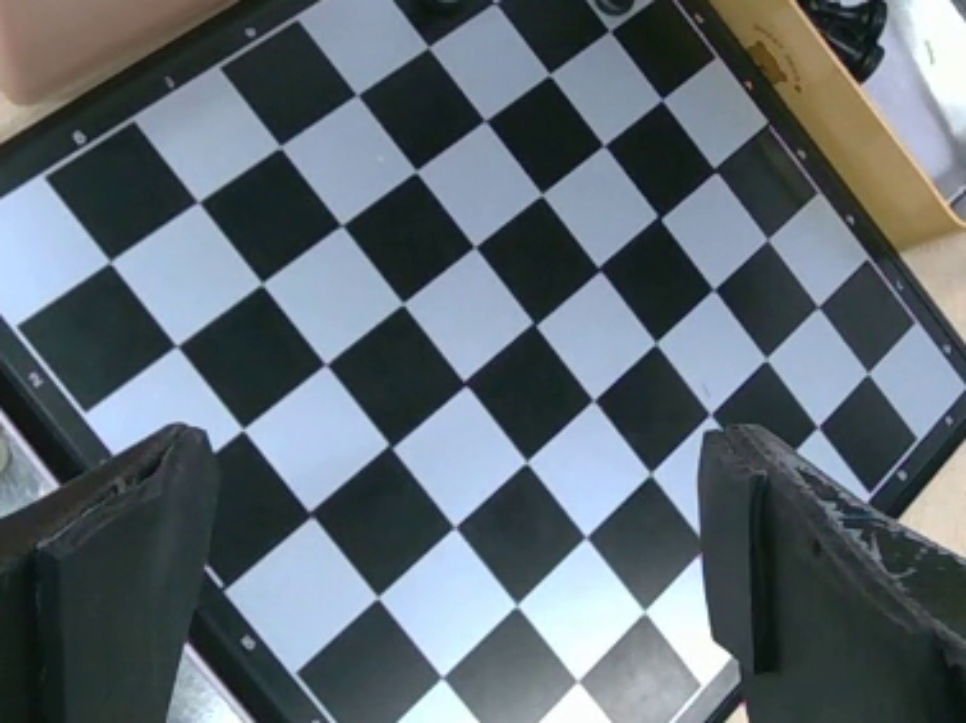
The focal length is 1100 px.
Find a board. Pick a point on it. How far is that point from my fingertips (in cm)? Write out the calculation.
Where the fingertips would meet: at (469, 449), depth ≈ 14.8 cm
Board: at (461, 246), depth ≈ 36.3 cm
Forward = object depth - fingertip depth = 36.3 - 14.8 = 21.5 cm
Right of the fingertips ≈ -1.4 cm
Down from the fingertips ≈ -3.1 cm
Distance = √(forward² + right² + down²) = √(21.5² + (-1.4)² + (-3.1)²) = 21.8 cm
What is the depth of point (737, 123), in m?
0.413
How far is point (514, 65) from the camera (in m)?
0.383
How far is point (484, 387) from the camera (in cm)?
35.5
